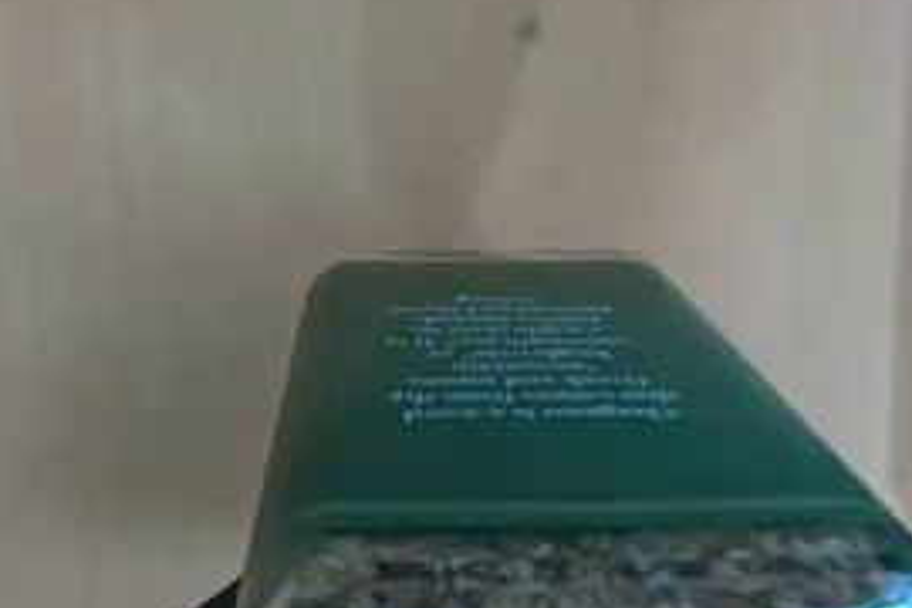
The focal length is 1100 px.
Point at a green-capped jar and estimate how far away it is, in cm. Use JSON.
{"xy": [582, 559], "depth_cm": 6.6}
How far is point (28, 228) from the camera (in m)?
0.138
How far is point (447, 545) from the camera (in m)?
0.067
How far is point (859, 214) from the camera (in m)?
0.149
